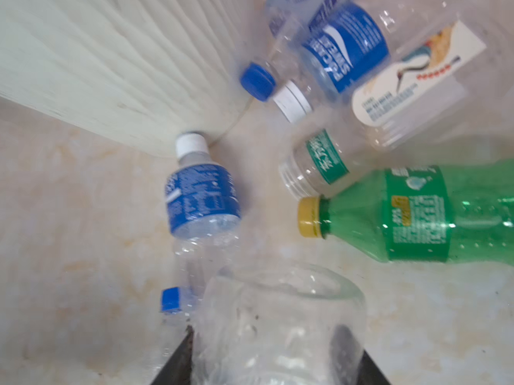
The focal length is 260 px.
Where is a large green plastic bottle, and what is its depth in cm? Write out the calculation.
Location: (504, 210)
Endpoints: (449, 261), (454, 166)
Size in pixels = √((454 − 449)² + (261 − 166)²) = 95 px
Actual size ≈ 5.4 cm
Distance from the camera = focal length × actual size / size in pixels = 260 × 5.4 / 95 = 14.8 cm
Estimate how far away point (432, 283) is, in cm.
19.2
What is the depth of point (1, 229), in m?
0.427
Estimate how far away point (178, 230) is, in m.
0.219
